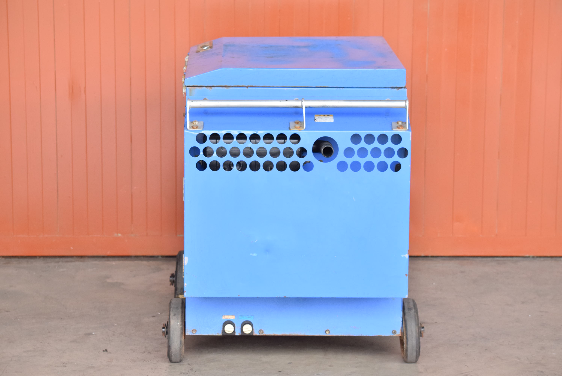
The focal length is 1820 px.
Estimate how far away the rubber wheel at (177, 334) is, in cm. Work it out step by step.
Endpoints: (176, 297), (175, 362)
Physical size ≈ 20.1 cm
Apparent size = √((176 - 175)² + (362 - 297)²) = 65 px
Distance = focal length × physical size / apparent size = 1820 × 20.1 / 65 = 562.8 cm
